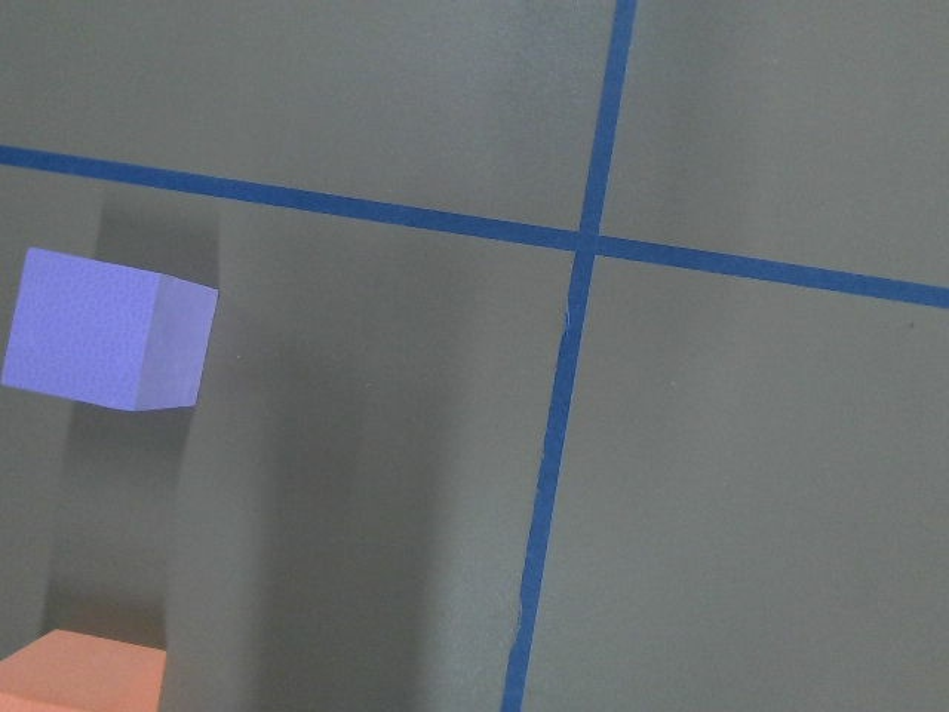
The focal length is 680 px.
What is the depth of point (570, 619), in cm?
34.4
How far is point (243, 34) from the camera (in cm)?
35.2
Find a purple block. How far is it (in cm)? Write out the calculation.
Pixel: (107, 334)
Endpoints: (95, 404), (123, 266)
Size in pixels = sqrt((123 - 95)**2 + (404 - 266)**2) = 141 px
Real size ~ 6.0 cm
Distance from the camera = focal length * real size / size in pixels = 680 * 6.0 / 141 = 28.9 cm
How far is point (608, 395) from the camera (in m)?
0.344
